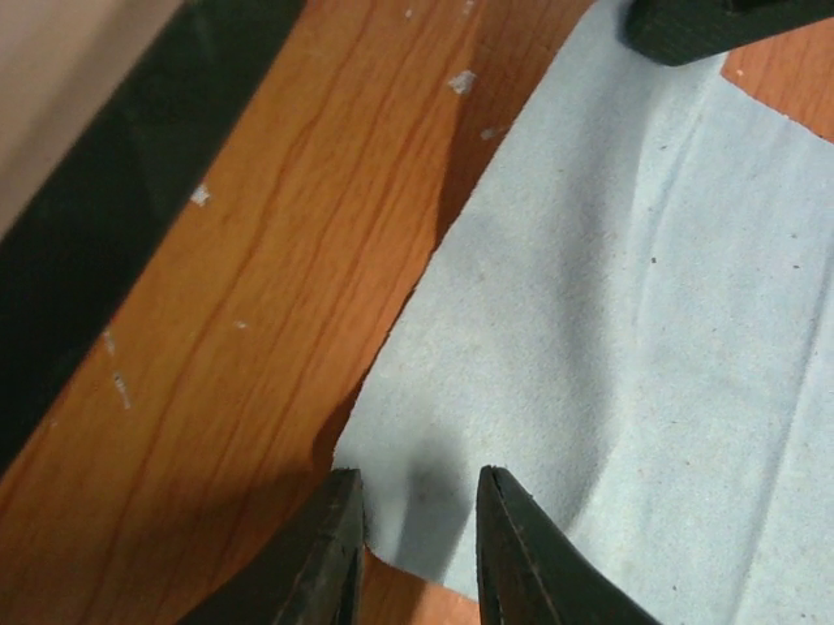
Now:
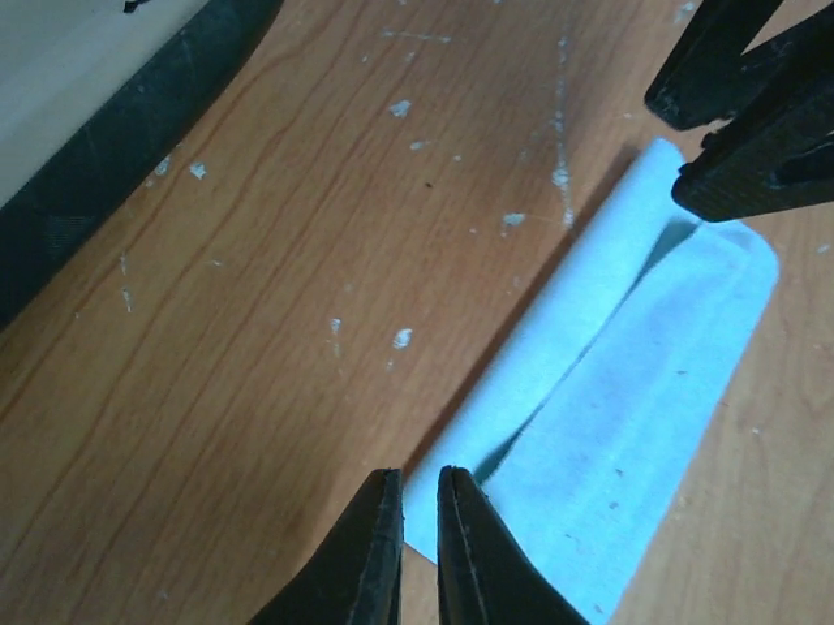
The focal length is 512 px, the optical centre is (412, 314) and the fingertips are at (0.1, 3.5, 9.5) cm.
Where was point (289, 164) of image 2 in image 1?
[324, 174]
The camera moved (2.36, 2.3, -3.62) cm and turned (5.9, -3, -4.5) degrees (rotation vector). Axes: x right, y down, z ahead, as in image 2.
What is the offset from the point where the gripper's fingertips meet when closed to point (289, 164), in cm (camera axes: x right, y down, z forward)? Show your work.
In image 1: (324, 174)
Lens distortion: small
Corrected for the turn = (324, 174) rotated by (-5.9, 3, 4.5) degrees = (362, 225)
Parallax in x = 362 - 289 = 73 px
Pixels from centre = 362 - 412 = -50 px
Depth = (focal length * move right - pixels from centre * move ahead) / parallax = (512 * 2.36 - (-50) * (-3.62)) / 73 = (1208.32 - 181) / 73 = 1027.32 / 73 = 14.1 cm
Right of the camera = (x - centre x) * depth / focal length = (289 - 412) * 14.1 / 512 = -3.4 cm
Down from the camera = (y - centre y) * depth / focal length = (164 - 314) * 14.1 / 512 = -4.1 cm
From the fingertips = (right, down, depth) - fingertips = (-3.4, -4.1, 14.1) - (0.1, 3.5, 9.5) = (-3.5, -7.6, 4.6) cm
Is that point where the fingertips would close? no
